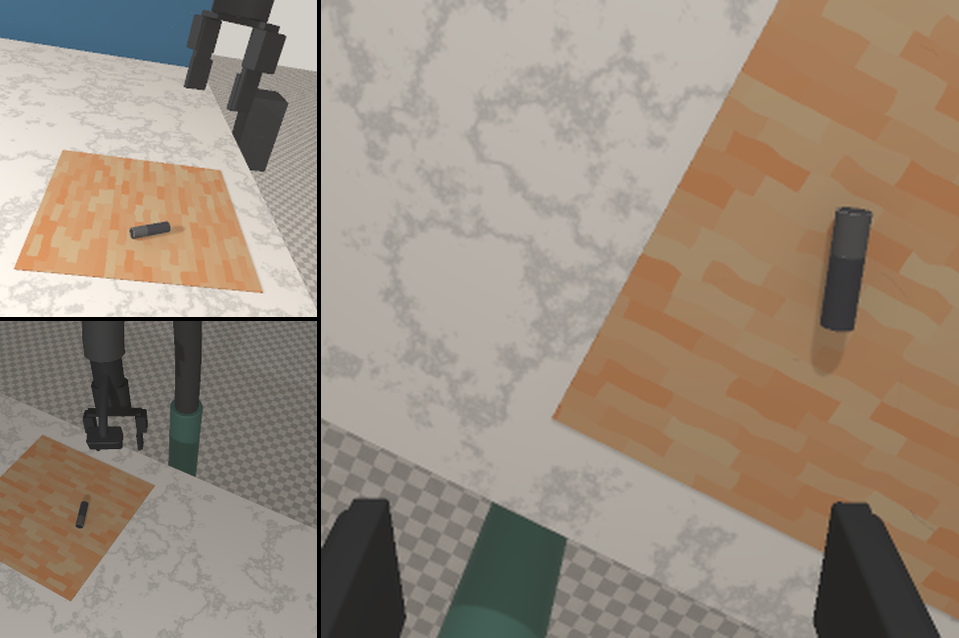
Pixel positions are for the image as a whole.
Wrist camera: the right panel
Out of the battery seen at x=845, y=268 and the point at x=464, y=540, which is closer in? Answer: battery seen at x=845, y=268
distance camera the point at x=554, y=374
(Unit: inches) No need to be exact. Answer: 16
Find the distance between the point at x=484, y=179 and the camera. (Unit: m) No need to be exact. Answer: 0.37
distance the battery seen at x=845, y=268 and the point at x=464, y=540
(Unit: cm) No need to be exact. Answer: 106
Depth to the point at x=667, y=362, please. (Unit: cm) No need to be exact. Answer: 41
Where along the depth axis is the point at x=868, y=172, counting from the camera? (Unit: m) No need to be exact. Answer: 0.36
